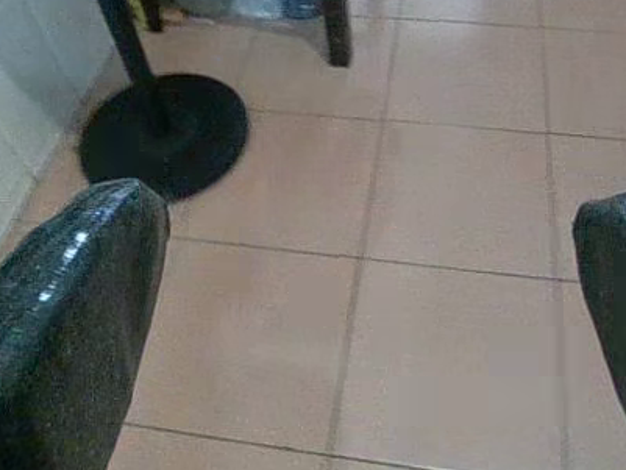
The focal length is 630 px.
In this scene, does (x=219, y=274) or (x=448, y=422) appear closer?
(x=448, y=422)

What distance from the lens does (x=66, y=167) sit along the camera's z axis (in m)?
1.057

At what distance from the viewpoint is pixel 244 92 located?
43.83 inches

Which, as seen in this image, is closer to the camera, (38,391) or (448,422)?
(38,391)

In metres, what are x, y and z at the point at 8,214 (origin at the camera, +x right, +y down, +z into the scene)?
(-0.463, -0.033, 0.989)

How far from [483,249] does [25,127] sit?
72.0cm

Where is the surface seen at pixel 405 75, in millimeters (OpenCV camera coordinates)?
(162, -279, 1092)

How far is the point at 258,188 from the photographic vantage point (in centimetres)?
99.3

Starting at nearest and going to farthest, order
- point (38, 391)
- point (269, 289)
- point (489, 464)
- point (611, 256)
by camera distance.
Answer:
point (38, 391)
point (611, 256)
point (489, 464)
point (269, 289)

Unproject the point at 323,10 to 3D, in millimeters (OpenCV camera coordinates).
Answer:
(19, -372, 1028)

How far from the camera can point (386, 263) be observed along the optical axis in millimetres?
902

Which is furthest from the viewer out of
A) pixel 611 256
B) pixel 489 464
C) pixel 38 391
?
pixel 489 464

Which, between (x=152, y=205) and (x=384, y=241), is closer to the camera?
(x=152, y=205)

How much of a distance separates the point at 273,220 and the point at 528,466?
47.4cm

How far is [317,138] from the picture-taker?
1.036 metres

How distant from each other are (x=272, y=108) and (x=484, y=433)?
2.022 ft

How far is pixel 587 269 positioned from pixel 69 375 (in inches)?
2.97

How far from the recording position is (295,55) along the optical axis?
1.153 meters

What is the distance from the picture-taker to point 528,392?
2.595 ft

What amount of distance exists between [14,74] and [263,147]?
387 millimetres

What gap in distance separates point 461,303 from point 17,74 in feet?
2.413

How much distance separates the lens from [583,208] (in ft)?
0.328

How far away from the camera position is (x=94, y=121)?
1.085 m
